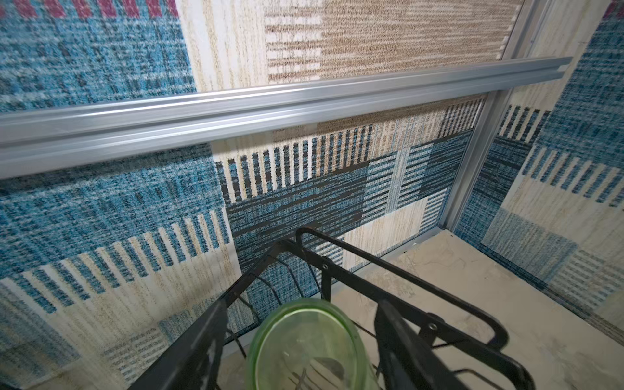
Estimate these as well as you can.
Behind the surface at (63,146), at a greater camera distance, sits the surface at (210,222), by 15.2 cm.
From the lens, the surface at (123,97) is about 18.0 cm away.
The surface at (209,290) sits 32.4 cm from the camera.
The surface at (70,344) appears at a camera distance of 25.4 cm.
